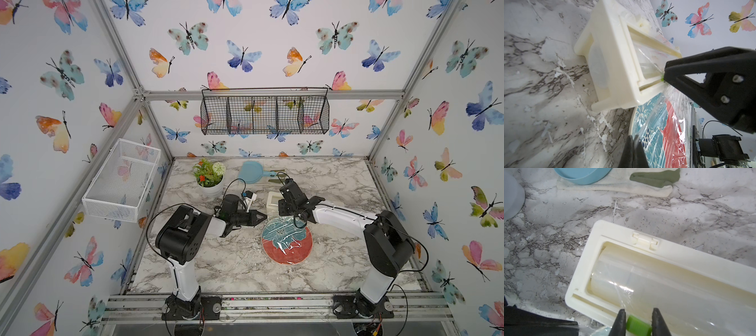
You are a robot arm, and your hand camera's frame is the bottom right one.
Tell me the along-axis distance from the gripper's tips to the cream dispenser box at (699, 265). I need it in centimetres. Approx. 2.6 centimetres
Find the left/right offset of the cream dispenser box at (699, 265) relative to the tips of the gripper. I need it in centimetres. 5.9 centimetres to the right
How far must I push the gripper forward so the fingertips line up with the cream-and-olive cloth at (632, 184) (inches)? Approx. 6.7 inches
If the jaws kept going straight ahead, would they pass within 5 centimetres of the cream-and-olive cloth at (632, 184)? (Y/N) N
